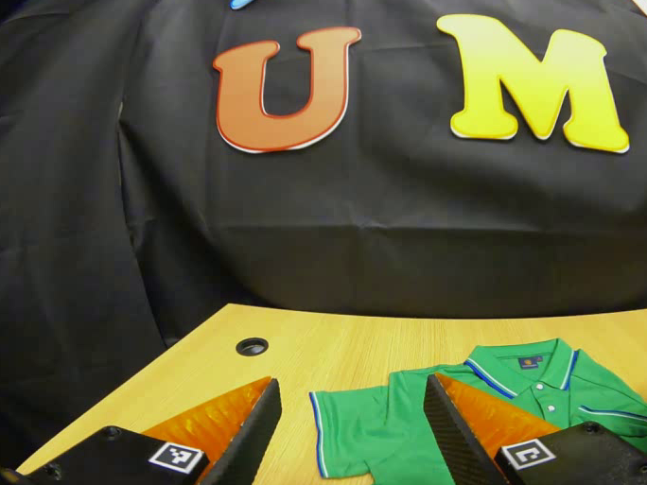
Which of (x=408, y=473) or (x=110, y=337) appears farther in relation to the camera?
(x=110, y=337)

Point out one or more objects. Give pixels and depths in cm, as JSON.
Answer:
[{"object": "wooden bench", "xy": [357, 337], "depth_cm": 43.0}]

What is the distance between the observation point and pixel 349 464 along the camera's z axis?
0.196 metres

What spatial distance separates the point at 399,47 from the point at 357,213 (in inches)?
13.94

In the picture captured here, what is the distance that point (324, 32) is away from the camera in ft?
1.480

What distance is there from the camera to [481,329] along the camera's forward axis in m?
0.410

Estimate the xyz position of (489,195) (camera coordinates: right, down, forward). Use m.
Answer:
(0.252, -0.087, 0.410)

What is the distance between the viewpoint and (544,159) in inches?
14.68

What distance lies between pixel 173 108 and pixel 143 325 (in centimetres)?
56.8

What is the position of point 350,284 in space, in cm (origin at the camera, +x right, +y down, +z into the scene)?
(4.7, 8.3, 52.5)

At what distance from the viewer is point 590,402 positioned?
17.9 cm

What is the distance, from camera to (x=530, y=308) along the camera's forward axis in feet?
1.390

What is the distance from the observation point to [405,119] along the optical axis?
44.0 cm

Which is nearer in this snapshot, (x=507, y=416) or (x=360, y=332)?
(x=507, y=416)

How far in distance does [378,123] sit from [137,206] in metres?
0.550

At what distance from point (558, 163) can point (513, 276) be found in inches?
9.13

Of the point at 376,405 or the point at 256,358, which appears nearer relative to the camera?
the point at 376,405

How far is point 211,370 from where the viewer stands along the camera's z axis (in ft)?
1.175
